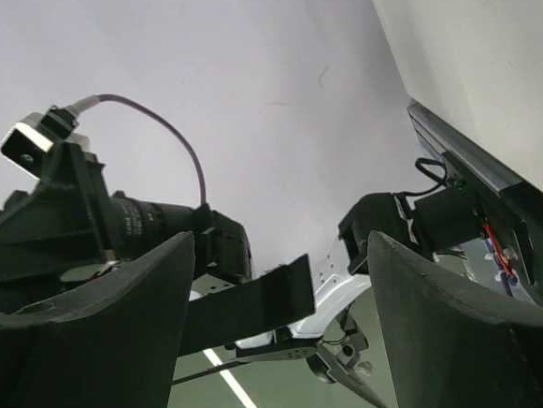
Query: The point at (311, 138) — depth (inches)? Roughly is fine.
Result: 27 inches
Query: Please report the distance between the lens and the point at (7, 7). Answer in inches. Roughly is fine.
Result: 25 inches
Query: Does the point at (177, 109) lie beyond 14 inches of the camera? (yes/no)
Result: yes
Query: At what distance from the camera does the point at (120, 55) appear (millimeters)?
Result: 660 millimeters
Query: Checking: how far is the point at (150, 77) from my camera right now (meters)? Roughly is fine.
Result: 0.67 meters
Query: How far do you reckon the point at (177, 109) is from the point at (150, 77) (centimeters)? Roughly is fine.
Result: 7 centimeters
